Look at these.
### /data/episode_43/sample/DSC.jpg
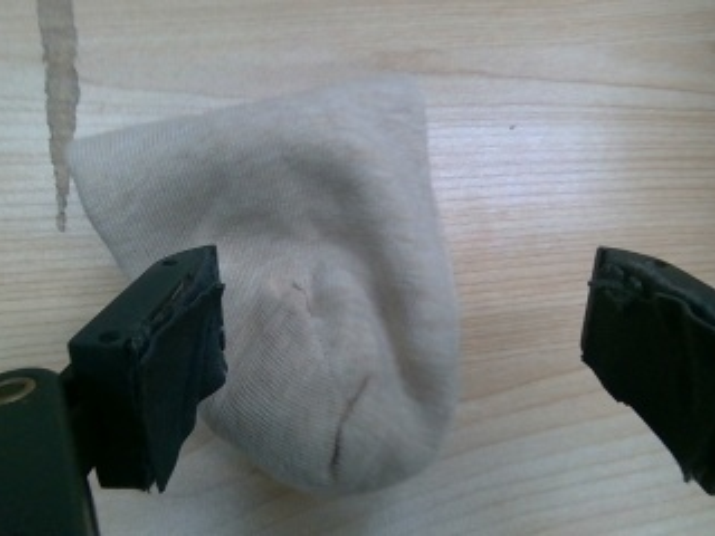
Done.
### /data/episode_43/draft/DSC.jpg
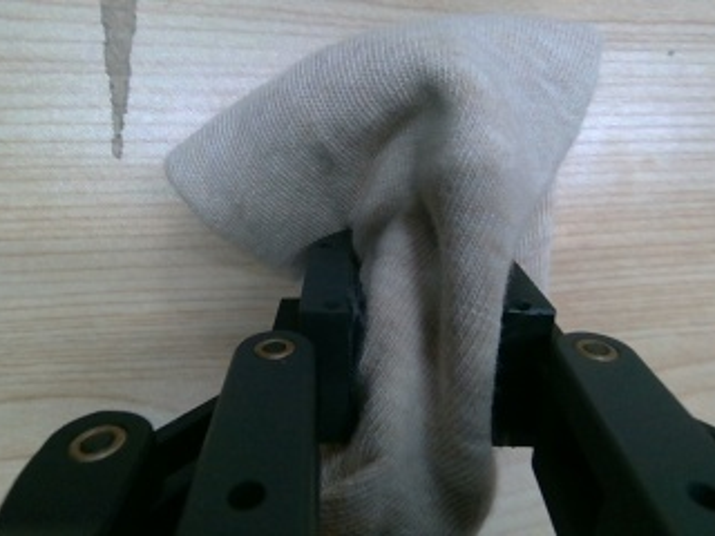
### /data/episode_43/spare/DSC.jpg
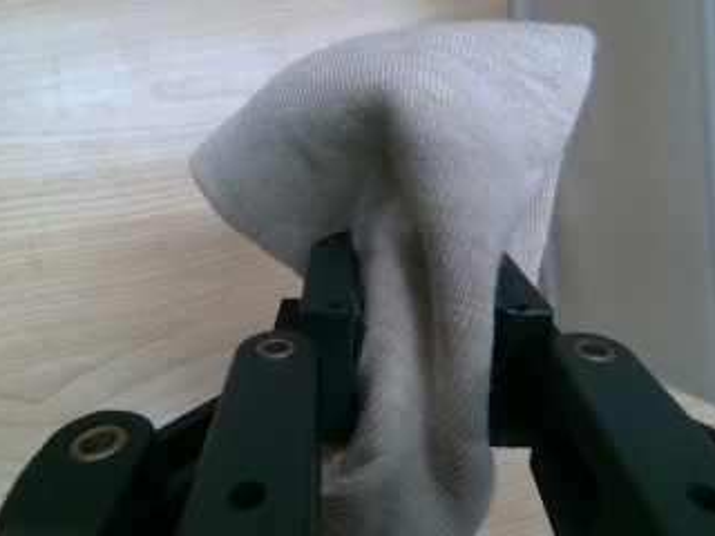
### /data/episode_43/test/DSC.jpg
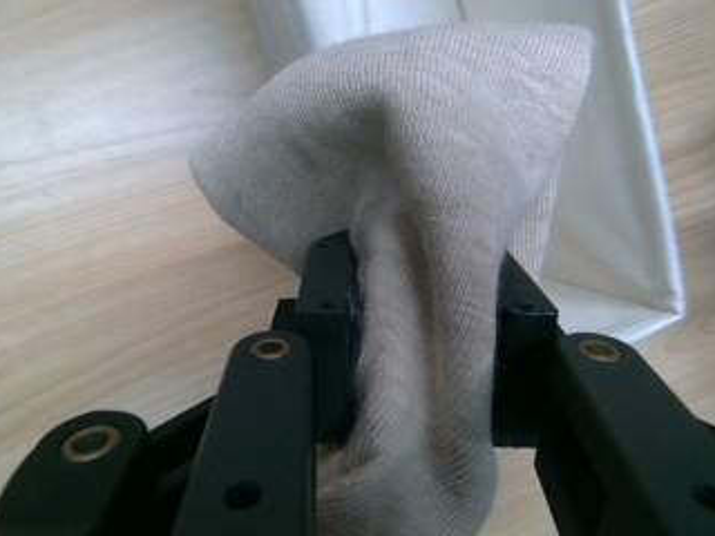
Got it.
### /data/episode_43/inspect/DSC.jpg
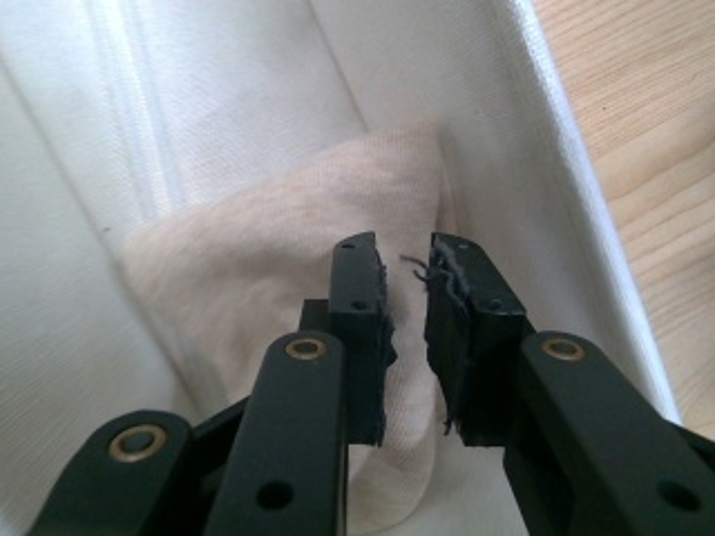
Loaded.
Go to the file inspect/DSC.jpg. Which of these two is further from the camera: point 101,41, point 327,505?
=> point 101,41
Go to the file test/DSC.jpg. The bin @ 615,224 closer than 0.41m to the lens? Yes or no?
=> yes
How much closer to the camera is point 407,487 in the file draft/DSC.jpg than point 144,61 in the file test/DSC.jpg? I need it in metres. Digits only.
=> 0.139
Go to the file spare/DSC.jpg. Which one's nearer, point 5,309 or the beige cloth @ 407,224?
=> beige cloth @ 407,224
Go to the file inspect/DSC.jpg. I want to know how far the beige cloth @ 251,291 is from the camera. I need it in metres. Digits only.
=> 0.137
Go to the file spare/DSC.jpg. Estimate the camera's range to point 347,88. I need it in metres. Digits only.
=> 0.087
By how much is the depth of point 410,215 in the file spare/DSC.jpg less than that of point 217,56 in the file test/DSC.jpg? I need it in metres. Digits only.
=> 0.135
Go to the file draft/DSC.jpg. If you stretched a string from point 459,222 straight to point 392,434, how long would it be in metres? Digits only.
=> 0.036
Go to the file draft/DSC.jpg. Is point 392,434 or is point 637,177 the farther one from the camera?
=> point 637,177
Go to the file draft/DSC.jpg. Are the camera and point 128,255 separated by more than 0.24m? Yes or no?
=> no
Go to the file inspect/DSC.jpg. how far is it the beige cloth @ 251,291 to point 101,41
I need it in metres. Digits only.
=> 0.087
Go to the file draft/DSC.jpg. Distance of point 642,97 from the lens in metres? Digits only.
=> 0.118
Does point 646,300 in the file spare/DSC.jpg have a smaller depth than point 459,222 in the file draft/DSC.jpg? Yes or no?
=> no
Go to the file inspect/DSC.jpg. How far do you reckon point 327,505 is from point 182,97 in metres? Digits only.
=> 0.137
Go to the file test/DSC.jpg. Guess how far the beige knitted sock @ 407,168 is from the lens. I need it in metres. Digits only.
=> 0.085
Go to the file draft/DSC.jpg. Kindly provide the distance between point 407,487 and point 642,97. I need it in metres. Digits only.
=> 0.106
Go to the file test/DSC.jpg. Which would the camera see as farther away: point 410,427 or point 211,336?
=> point 211,336
